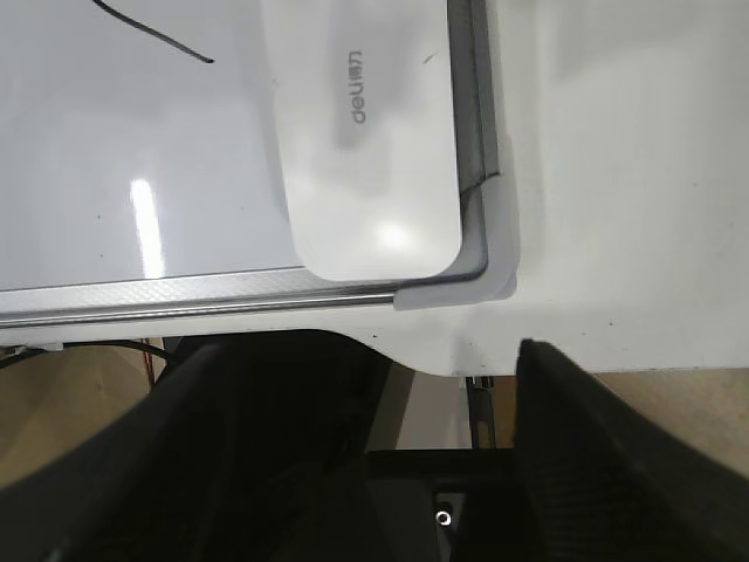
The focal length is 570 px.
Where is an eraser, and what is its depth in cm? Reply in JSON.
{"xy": [369, 130], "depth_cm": 18.9}
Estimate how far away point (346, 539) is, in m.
0.27
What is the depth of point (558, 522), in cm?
9.8
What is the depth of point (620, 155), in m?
0.21
